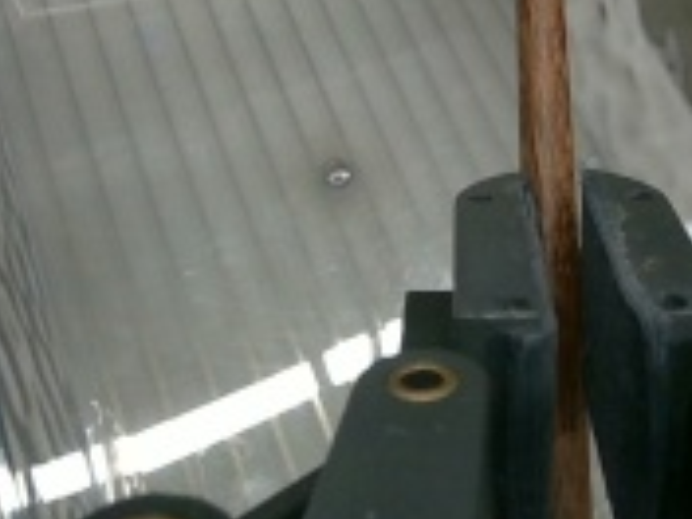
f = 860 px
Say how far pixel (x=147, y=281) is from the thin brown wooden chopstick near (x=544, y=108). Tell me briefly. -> Pixel (x=147, y=281) and the thin brown wooden chopstick near (x=544, y=108) sit about 134 mm from each other.
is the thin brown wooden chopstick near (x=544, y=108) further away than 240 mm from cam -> No.
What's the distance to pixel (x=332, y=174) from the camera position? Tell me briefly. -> The depth of pixel (x=332, y=174) is 229 mm.
